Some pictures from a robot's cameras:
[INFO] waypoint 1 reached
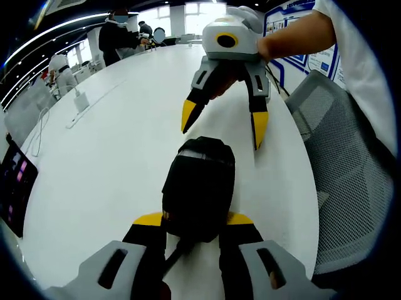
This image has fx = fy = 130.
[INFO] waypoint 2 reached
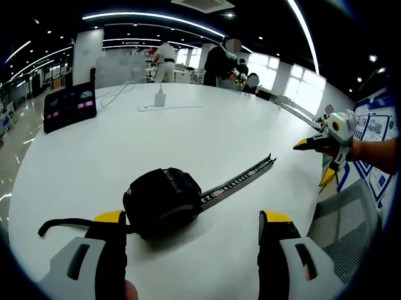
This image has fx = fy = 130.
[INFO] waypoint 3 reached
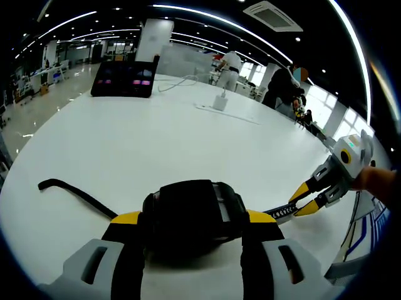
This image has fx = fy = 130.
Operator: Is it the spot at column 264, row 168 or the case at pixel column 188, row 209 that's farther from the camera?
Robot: spot at column 264, row 168
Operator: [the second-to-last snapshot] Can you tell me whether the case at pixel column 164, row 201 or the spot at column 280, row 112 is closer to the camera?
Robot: case at pixel column 164, row 201
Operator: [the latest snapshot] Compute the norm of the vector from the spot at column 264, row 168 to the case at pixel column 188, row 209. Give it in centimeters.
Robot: 25.3
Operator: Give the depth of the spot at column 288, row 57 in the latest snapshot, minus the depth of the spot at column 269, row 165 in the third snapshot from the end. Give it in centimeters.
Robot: 275.5
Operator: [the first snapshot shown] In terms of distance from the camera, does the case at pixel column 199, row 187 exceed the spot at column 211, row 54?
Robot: no
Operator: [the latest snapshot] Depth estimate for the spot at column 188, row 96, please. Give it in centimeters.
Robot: 51.9
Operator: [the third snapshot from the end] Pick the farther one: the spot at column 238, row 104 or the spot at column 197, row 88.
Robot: spot at column 238, row 104
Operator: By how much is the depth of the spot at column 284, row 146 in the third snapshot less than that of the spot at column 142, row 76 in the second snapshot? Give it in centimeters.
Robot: 48.0
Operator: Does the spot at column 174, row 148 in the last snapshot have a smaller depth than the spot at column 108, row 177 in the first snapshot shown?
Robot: no
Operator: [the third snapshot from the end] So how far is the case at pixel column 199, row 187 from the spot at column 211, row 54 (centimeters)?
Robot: 17.7
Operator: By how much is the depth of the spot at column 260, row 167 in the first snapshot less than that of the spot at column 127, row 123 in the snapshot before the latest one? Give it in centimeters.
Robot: 17.0
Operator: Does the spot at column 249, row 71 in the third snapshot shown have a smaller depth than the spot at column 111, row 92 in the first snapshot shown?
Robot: no
